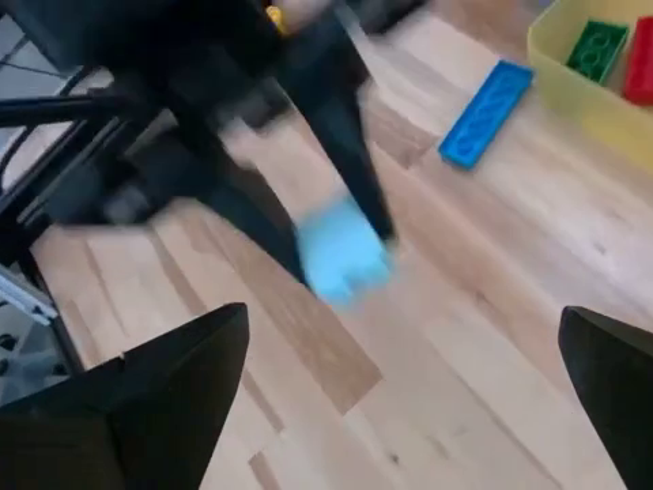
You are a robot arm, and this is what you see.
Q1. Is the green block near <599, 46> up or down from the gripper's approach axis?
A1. Move up.

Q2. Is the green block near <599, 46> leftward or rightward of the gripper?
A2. Looks like right.

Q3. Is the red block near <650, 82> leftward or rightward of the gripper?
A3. Looks like right.

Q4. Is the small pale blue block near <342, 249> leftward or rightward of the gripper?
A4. Looks like left.

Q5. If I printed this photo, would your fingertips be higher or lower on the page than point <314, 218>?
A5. In the photo, the fingertips appear lower than point <314, 218>.

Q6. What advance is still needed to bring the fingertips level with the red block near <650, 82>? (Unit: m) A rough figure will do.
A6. Roughly 0.25 m ahead of the tips.

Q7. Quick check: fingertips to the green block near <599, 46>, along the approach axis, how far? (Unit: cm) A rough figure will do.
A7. About 28 cm along the axis.

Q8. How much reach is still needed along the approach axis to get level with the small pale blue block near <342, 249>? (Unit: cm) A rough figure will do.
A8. Roughly 7 cm ahead of the tips.

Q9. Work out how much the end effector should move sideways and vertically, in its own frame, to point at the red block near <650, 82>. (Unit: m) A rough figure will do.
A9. Move the gripper 0.19 m right and 0.06 m up.

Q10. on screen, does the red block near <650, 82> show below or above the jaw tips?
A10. In the image, the red block near <650, 82> is above the jaw tips.

